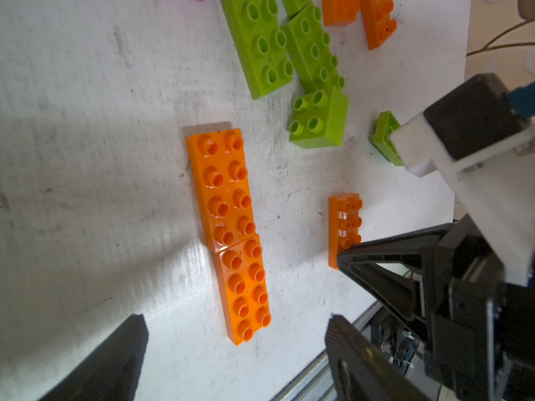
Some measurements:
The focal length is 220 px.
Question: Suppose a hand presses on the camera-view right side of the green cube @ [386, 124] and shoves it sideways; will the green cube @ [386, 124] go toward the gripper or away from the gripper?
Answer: toward the gripper

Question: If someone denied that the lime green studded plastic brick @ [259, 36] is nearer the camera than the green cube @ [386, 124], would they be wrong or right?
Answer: wrong

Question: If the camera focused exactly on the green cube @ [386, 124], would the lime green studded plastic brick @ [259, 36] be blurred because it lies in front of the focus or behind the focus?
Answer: in front of the focus

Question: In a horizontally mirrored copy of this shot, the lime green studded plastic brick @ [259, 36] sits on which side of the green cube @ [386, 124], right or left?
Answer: right

